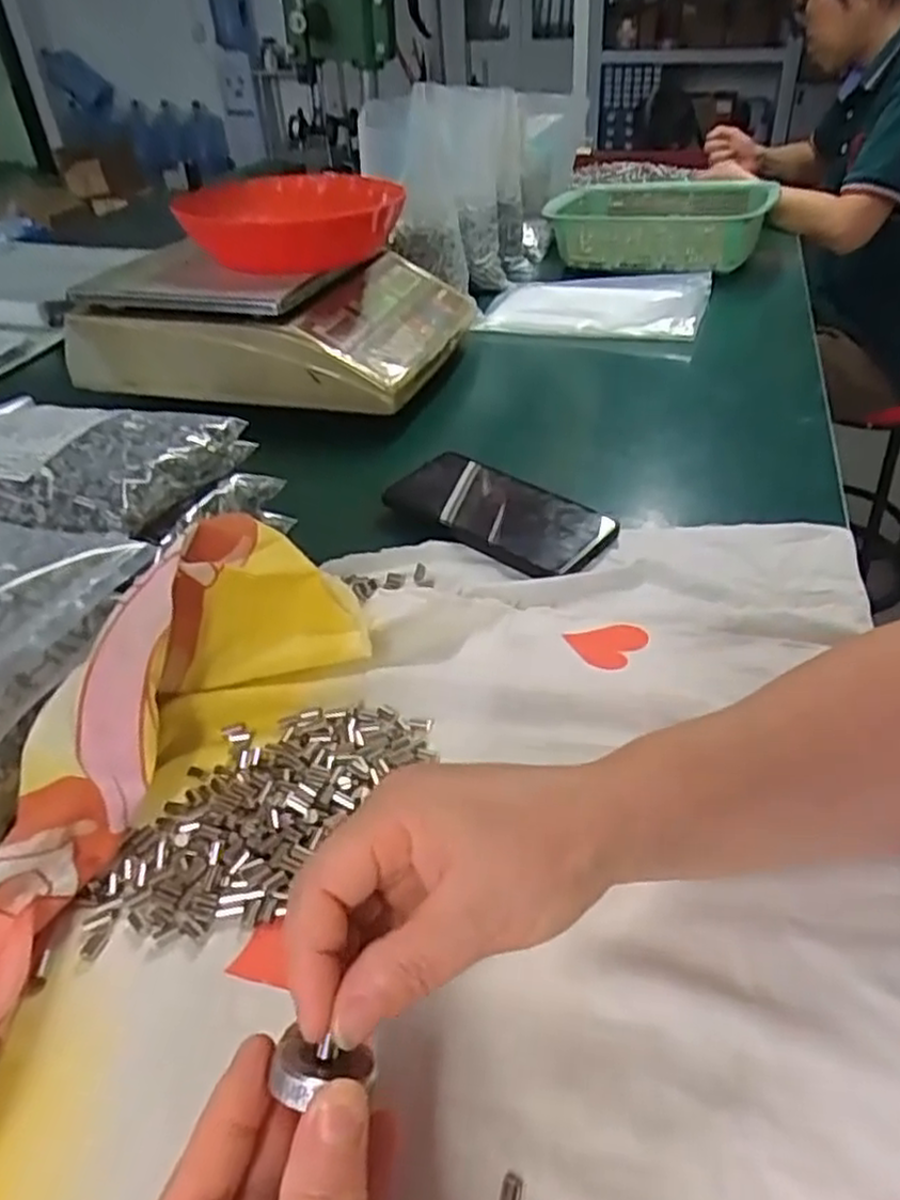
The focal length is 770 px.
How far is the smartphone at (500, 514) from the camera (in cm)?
54.1
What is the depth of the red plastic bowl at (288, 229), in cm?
73.7
